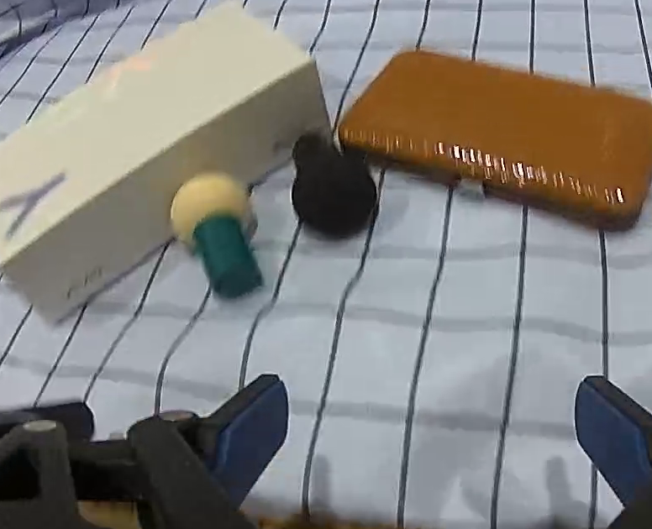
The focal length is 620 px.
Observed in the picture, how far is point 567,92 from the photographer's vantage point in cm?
27.8

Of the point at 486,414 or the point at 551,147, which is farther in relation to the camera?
the point at 551,147

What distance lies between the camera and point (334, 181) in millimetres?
273

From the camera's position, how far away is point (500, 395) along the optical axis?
8.48 inches

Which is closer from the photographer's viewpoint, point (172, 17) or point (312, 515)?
point (312, 515)

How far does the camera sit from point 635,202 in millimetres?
237

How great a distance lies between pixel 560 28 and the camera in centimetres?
34.5

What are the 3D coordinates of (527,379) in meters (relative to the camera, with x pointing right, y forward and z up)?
(0.071, 0.215, -0.042)

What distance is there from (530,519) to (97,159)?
237mm

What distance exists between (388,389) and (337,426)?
2.3 cm

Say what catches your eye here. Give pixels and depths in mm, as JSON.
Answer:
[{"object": "white phone box", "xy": [143, 152], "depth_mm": 274}, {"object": "brown leather case", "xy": [504, 139], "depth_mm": 271}, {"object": "black puff", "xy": [332, 185], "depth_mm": 272}]

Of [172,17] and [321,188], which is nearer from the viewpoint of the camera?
[321,188]

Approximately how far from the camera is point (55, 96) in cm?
42.6

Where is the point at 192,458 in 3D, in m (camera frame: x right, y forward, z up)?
(-0.019, 0.083, -0.027)

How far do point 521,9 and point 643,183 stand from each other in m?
0.176

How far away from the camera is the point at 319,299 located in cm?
25.9

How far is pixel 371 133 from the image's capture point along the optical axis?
0.966 feet

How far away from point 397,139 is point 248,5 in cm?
21.3
